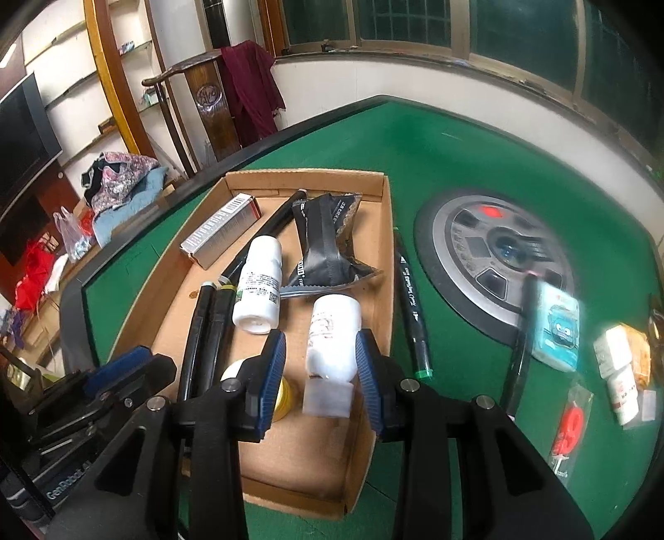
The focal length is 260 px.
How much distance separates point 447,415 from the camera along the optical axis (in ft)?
0.216

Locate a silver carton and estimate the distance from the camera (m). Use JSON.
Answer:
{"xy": [220, 237], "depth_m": 0.236}

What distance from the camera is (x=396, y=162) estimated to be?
333 mm

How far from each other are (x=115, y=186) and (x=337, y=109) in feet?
4.135

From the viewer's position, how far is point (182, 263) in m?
0.232

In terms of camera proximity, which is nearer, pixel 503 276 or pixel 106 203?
pixel 503 276

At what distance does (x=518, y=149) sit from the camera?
368mm

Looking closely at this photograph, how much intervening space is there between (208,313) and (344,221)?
0.450 feet

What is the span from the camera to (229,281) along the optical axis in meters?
0.206

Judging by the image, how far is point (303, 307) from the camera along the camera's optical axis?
199mm

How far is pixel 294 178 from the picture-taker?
273 millimetres

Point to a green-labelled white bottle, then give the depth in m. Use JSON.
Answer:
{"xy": [257, 287], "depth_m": 0.173}

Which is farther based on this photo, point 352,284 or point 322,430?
point 352,284

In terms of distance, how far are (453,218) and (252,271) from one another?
0.215 meters

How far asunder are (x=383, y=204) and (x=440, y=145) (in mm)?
241

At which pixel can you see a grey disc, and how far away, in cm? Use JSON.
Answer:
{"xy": [490, 249], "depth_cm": 21.8}

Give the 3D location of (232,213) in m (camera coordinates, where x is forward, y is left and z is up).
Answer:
(0.243, 0.087, 0.060)

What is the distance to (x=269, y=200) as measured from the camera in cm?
29.5

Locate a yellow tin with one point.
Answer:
(282, 395)

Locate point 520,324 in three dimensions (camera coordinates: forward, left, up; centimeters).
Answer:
(16.3, -16.8, -4.3)

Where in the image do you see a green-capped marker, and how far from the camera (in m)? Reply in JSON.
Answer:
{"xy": [411, 299], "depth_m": 0.181}

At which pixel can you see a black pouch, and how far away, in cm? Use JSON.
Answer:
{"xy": [328, 245], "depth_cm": 17.8}

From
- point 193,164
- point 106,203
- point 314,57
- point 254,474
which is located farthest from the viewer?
point 193,164
